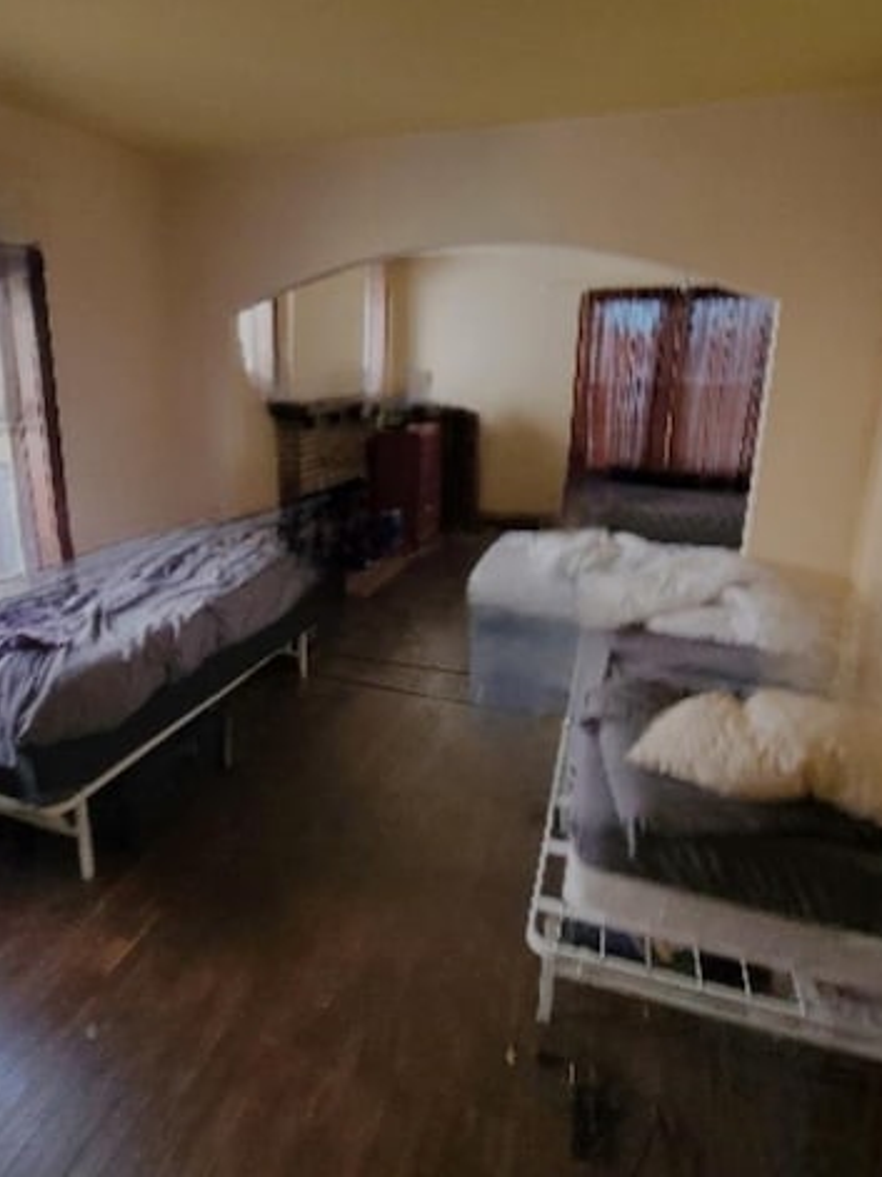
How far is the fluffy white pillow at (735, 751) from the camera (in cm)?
122.6
